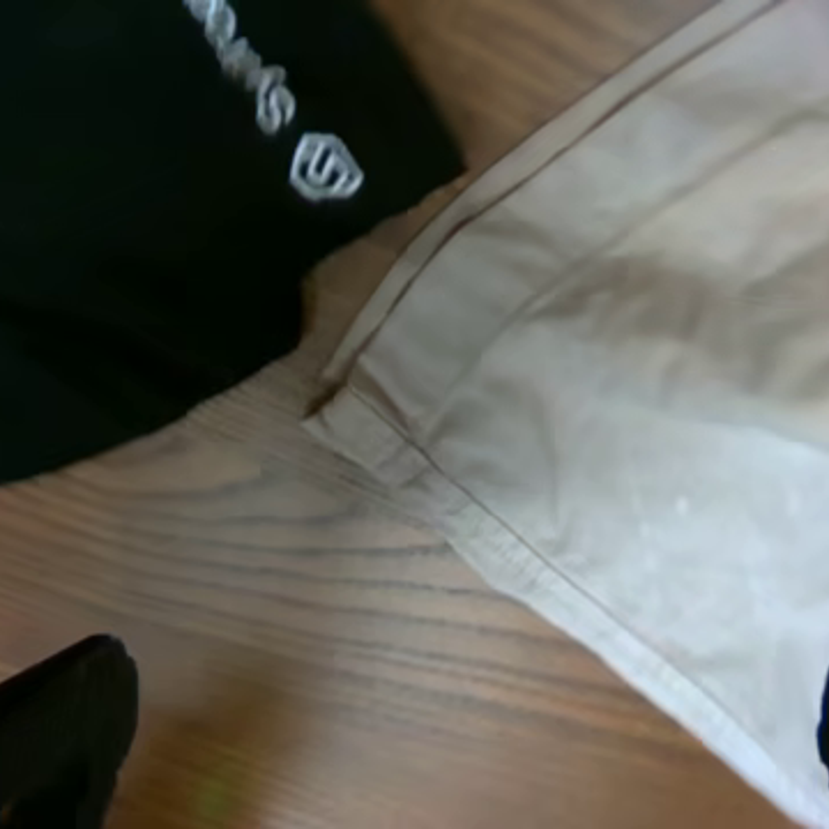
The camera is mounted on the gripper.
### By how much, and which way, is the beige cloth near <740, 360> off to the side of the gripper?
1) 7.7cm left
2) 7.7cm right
2) 7.7cm right

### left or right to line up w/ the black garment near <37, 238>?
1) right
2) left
2) left

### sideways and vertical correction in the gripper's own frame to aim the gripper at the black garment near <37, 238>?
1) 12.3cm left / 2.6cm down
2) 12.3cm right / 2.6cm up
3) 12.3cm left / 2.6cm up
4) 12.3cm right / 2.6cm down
3) 12.3cm left / 2.6cm up

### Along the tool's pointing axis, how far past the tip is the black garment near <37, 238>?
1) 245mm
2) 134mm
2) 134mm

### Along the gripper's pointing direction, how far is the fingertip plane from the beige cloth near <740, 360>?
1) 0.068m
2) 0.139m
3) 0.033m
2) 0.139m

